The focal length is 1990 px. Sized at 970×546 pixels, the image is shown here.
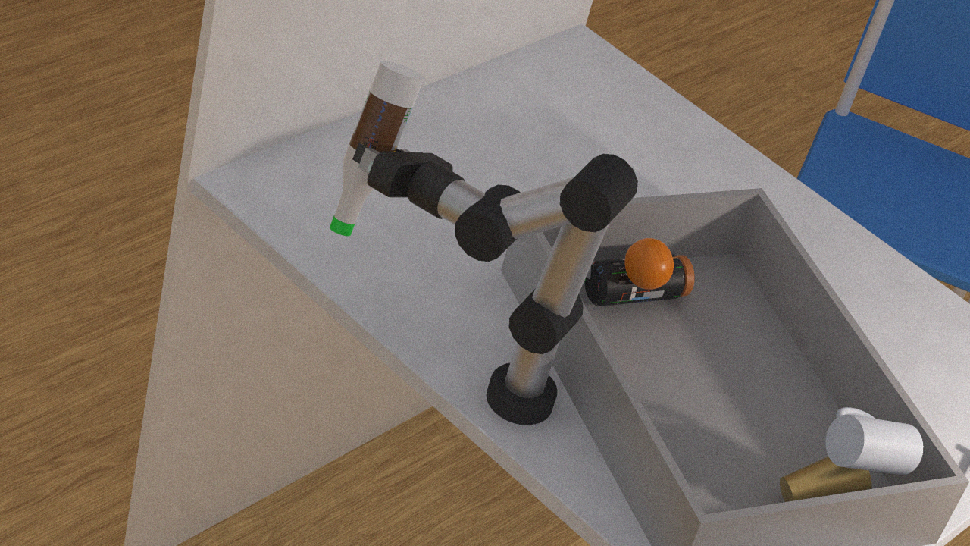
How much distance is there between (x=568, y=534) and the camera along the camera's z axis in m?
3.73

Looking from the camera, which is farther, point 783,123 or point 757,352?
point 783,123

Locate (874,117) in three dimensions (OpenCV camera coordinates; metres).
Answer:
(0.988, -0.393, 5.050)

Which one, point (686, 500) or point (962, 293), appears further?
point (962, 293)

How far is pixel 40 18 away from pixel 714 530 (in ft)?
8.81

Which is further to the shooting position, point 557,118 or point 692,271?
point 557,118

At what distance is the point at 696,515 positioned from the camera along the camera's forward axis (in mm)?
2420

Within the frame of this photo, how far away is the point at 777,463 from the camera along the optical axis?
8.844 feet

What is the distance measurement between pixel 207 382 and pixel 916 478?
1.19 meters

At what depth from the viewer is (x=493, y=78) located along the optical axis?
3252 millimetres

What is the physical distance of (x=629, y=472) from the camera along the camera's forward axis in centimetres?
257.1

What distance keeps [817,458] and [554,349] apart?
1.359ft

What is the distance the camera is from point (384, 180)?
98.47 inches

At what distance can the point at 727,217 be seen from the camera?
2.97 meters

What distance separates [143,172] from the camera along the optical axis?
4260 mm

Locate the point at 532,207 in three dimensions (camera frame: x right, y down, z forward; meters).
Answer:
(0.058, -0.080, 2.445)

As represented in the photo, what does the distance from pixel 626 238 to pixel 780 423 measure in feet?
1.20
